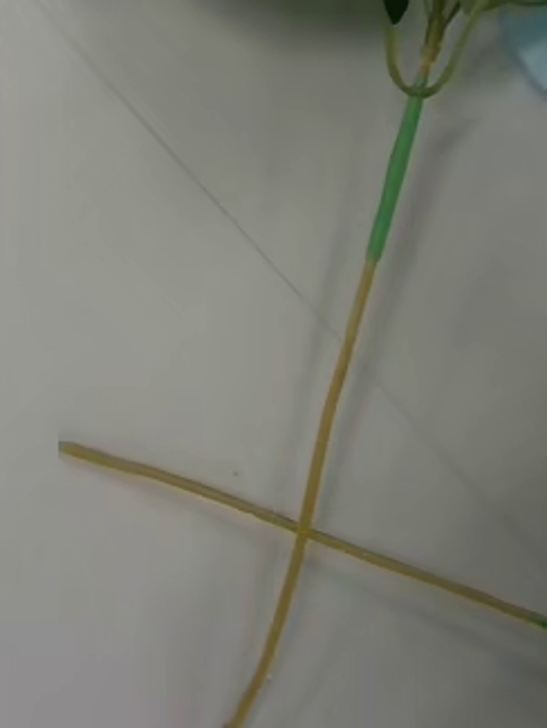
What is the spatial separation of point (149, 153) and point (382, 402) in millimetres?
93

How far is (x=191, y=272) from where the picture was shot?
233mm

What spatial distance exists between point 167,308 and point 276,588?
3.09 inches

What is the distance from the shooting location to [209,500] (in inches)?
9.30

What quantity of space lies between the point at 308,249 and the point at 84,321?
0.205 feet

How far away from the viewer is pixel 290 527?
24.1cm

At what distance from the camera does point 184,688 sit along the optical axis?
236 millimetres

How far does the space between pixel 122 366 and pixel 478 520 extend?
0.352 feet

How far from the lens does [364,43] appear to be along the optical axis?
241 millimetres

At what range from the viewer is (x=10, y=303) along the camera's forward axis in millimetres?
224

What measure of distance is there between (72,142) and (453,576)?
0.16 m

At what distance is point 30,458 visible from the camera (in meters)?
0.23

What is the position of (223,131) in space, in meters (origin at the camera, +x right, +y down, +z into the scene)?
(-0.014, -0.063, 0.234)

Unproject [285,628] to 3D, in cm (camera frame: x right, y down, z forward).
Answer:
(0.3, 6.8, 24.1)

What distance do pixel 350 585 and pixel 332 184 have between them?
0.355 feet

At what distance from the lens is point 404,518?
24.7 cm

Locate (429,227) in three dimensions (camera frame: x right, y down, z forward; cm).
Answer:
(4.4, -3.9, 24.7)

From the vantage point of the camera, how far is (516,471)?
254mm
